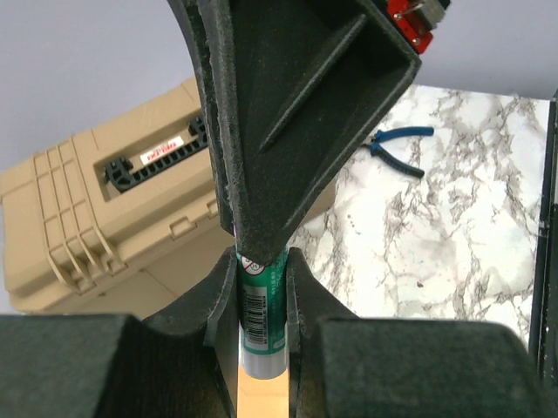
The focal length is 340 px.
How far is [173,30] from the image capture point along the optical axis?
0.738 metres

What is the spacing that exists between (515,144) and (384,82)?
632mm

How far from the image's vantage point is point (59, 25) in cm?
53.6

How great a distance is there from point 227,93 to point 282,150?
0.94 inches

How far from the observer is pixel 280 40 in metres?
0.101

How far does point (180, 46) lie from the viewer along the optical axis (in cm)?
76.7

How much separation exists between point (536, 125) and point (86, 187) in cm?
74.6

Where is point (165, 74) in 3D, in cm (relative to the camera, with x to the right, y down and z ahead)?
(-25.8, -30.7, 75.0)

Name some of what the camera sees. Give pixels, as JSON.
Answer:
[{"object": "green glue stick", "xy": [261, 305]}]

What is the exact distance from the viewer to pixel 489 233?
0.519 metres

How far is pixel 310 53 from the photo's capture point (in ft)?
0.344

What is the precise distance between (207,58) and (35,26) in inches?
22.39

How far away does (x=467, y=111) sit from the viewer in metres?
0.671

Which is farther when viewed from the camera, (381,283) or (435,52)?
(435,52)

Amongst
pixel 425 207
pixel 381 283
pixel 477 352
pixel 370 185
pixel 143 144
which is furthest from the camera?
pixel 370 185

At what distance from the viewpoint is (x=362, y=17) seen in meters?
0.096

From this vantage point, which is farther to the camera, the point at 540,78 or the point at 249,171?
the point at 540,78

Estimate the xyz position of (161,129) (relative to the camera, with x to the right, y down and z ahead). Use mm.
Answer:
(-159, -111, 452)
